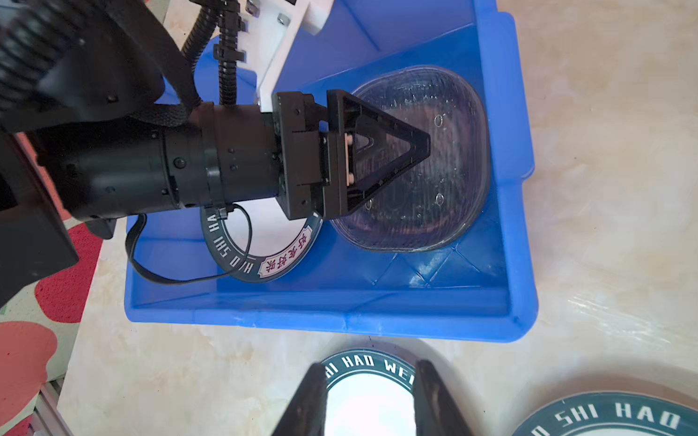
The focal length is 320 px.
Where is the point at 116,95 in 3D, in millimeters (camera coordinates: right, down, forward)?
(-99, -50, 139)

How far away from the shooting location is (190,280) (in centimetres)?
35.9

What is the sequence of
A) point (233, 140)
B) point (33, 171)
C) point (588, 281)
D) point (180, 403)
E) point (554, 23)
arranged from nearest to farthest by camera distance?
point (33, 171) < point (233, 140) < point (588, 281) < point (554, 23) < point (180, 403)

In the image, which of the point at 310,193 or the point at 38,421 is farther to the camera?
the point at 38,421

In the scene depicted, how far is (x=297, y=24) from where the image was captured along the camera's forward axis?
0.179m

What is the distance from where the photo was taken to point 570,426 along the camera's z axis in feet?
0.681

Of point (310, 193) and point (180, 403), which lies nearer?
point (310, 193)

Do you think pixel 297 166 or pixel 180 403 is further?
pixel 180 403

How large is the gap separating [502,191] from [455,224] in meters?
0.073

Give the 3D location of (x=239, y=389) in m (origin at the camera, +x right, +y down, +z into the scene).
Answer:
(-0.122, 0.181, 0.376)

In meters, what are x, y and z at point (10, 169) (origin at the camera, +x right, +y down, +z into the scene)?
(-0.130, -0.018, 0.129)

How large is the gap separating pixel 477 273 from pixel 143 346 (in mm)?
469

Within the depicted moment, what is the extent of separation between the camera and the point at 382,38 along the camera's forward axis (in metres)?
0.281

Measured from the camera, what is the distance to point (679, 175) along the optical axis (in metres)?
0.193

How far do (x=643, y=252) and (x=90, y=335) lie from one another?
72.6 cm

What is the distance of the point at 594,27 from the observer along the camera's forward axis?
0.223 metres

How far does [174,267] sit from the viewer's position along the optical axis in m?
0.363

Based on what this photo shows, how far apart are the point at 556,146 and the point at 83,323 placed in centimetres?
72.2

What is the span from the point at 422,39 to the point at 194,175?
0.230 m

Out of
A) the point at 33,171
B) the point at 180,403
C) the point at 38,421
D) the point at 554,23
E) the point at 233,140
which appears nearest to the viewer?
the point at 33,171

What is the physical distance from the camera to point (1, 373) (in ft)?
1.863

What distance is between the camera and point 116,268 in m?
0.531

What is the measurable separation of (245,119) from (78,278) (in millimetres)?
626
